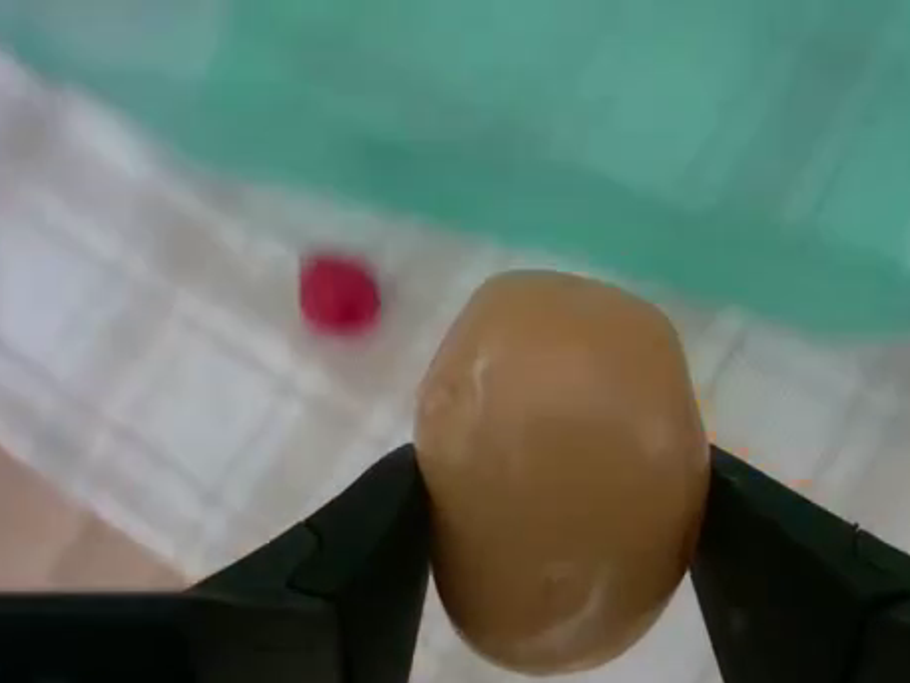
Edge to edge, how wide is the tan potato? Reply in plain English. roughly 3.9 centimeters
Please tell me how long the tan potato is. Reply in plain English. Best guess, 5.7 centimeters.
